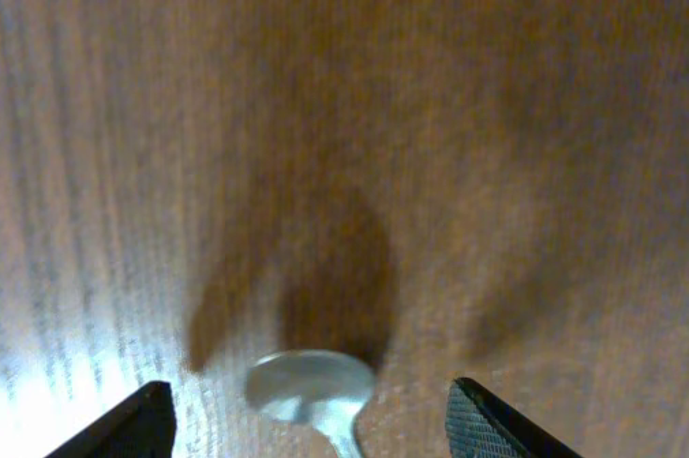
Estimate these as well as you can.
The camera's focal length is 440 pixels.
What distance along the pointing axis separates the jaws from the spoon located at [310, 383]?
1.0 cm
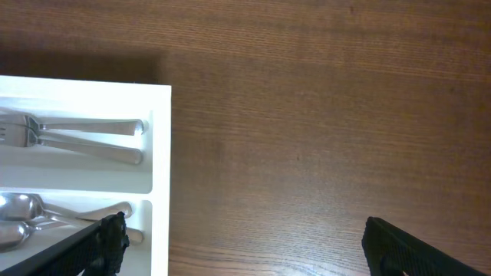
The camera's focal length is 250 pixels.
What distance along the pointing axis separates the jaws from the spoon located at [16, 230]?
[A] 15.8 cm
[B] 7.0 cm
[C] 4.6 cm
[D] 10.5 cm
A
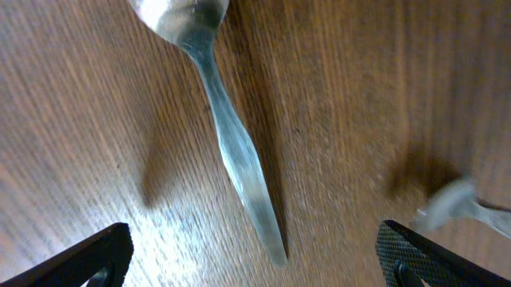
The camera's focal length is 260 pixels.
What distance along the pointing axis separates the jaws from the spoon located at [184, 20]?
1.1 cm
